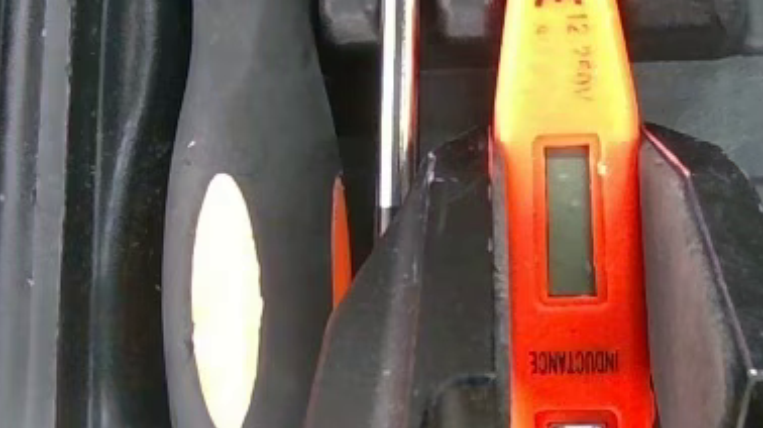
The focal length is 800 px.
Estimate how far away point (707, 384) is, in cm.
6.5
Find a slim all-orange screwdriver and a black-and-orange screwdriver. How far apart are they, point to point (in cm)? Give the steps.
Slim all-orange screwdriver: at (562, 57), depth ≈ 9.3 cm
Black-and-orange screwdriver: at (249, 271), depth ≈ 9.4 cm
Difference across the image ≈ 4.5 cm
Depth difference = 9.4 − 9.3 = 0.1 cm
Distance = √(difference across the image² + depth difference²) = √(4.5² + 0.1²) = 4.5 cm
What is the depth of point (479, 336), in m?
0.063
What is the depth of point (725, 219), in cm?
7.4
